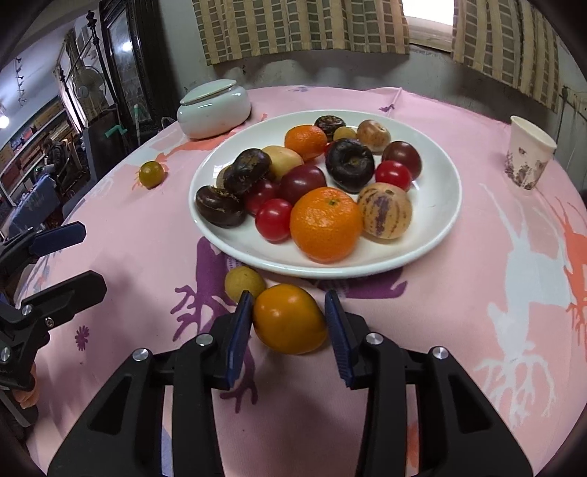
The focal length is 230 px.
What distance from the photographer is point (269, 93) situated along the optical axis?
1.453ft

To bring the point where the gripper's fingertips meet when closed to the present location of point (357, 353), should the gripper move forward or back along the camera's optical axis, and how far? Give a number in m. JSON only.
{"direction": "back", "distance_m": 0.056}

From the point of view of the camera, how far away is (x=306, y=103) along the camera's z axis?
0.352 metres

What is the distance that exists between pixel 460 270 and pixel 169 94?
1542 mm

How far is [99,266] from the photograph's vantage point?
19.2cm

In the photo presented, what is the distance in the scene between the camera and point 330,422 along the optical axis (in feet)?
0.305

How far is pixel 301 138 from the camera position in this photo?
208mm

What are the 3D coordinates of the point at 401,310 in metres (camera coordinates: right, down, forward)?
(0.071, 0.045, 0.127)

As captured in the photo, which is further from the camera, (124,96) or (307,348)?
(124,96)

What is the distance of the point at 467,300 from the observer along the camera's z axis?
0.390 feet

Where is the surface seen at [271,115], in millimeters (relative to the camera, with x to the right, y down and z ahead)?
(-32, -209, 339)

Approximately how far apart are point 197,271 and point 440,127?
1.225 ft

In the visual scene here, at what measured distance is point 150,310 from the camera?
0.504ft

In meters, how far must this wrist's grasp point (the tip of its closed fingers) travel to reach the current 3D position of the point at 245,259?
0.037

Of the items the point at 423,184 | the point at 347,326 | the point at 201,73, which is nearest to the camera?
the point at 347,326

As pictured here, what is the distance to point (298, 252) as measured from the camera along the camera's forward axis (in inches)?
6.35

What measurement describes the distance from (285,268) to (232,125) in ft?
1.052

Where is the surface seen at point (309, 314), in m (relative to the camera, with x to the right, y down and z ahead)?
(0.009, 0.037, 0.107)

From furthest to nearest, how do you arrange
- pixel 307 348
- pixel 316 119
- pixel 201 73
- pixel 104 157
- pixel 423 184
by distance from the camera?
pixel 104 157
pixel 201 73
pixel 316 119
pixel 423 184
pixel 307 348

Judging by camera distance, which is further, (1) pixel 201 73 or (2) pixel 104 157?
(2) pixel 104 157

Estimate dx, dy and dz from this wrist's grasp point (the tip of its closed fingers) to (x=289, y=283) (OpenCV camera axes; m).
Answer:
(-0.002, -0.007, 0.025)

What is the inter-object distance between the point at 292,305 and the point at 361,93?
47.1 centimetres

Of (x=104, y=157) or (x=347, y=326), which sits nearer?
(x=347, y=326)

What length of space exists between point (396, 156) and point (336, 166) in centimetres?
5.6

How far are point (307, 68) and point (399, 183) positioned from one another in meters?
0.917

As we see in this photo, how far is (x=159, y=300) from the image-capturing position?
15.9cm

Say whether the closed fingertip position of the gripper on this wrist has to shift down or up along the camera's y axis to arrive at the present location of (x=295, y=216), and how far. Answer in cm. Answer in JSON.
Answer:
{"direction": "up", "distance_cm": 5.1}
